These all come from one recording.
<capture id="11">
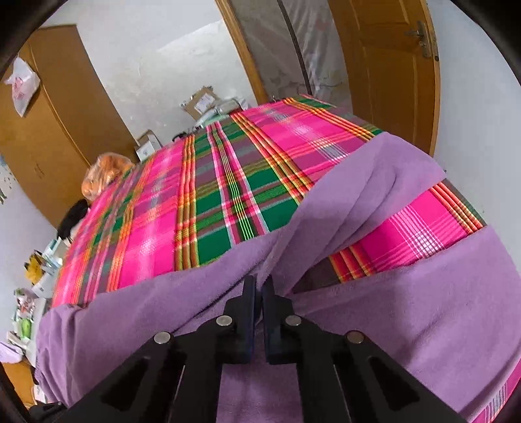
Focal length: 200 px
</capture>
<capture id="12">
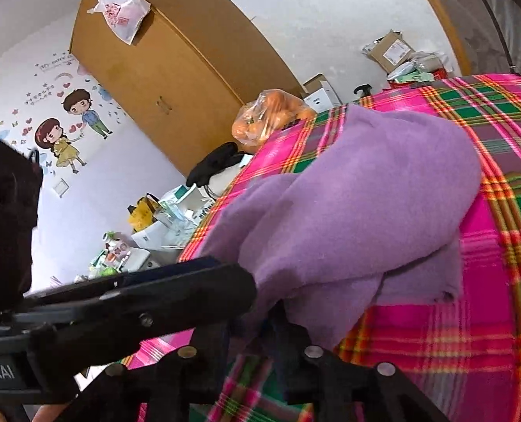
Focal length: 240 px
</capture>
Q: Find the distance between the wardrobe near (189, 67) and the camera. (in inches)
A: 35.7 in
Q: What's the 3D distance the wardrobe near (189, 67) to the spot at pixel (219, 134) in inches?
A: 15.1 in
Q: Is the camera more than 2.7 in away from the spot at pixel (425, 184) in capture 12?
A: Yes
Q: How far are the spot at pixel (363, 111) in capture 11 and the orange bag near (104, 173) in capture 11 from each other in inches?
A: 70.2 in
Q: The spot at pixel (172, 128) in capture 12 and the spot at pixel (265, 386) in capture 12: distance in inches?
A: 55.1 in
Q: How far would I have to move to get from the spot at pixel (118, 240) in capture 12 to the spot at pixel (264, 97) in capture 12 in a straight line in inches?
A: 41.9 in
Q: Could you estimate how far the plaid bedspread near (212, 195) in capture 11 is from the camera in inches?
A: 10.3 in
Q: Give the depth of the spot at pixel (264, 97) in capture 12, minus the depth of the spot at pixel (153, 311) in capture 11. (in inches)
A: 24.7 in
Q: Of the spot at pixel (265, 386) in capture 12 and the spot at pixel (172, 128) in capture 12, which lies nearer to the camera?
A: The spot at pixel (265, 386) in capture 12
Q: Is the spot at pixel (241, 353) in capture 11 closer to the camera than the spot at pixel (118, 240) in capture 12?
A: Yes
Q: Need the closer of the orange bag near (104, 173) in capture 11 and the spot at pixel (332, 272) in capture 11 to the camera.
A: The spot at pixel (332, 272) in capture 11
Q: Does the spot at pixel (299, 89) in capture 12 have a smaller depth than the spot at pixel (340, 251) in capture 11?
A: No
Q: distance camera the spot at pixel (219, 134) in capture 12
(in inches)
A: 46.0 in
